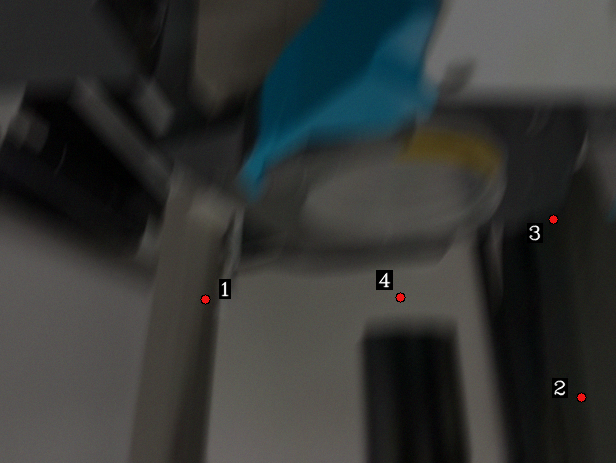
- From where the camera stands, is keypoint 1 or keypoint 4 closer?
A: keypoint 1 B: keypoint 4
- A
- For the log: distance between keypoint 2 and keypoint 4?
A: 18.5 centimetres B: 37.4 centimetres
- B
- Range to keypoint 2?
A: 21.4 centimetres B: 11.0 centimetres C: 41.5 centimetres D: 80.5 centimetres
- D
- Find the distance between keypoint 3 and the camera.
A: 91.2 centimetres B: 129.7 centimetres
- A
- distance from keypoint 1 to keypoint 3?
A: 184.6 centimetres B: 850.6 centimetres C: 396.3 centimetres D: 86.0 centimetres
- D
